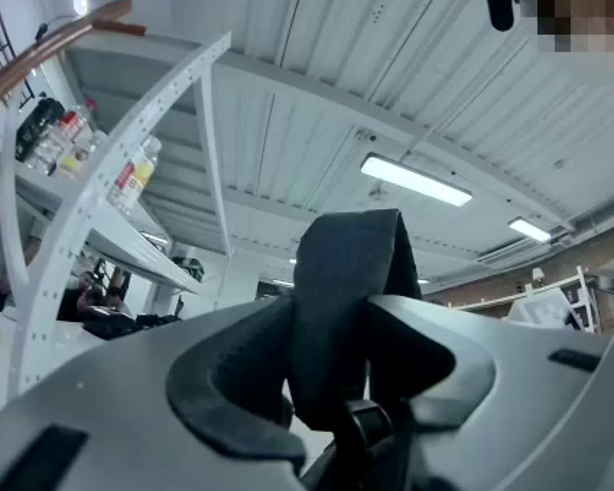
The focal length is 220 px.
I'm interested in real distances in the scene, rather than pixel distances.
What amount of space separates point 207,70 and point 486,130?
6.726ft

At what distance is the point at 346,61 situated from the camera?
109.0 centimetres

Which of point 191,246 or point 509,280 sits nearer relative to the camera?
point 191,246

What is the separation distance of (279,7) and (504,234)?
168.20 inches

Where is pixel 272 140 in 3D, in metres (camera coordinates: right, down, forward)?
(-0.354, -0.997, 1.934)

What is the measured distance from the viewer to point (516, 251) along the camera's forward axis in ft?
10.10

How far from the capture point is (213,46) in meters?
0.39

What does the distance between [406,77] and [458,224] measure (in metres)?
2.49

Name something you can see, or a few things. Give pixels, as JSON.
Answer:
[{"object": "broad strap", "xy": [353, 270]}]

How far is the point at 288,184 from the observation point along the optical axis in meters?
2.62

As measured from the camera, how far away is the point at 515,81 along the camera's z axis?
2.749 feet

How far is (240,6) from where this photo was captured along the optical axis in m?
0.81

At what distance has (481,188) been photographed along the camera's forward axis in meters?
1.97

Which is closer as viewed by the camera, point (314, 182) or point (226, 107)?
point (226, 107)

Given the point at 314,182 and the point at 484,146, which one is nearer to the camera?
the point at 484,146

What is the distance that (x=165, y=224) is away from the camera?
1707mm

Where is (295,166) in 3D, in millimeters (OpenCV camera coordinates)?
(-138, -853, 2271)

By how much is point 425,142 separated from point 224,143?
1953 mm
